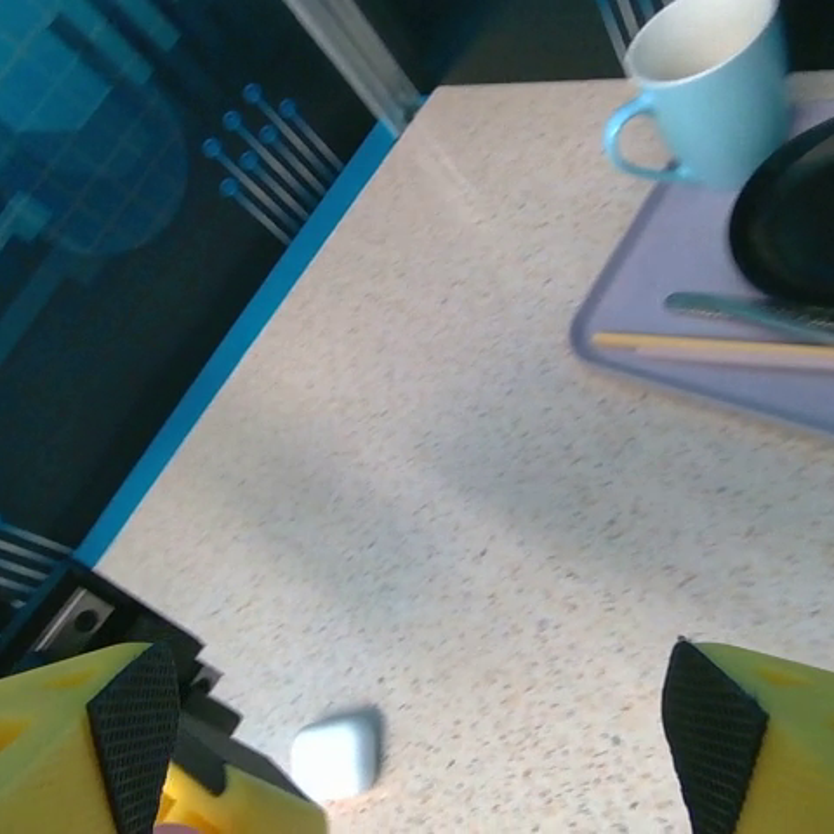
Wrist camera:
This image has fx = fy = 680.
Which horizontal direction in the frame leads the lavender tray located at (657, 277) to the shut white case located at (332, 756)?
Left
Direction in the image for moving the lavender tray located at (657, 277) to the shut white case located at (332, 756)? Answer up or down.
Down
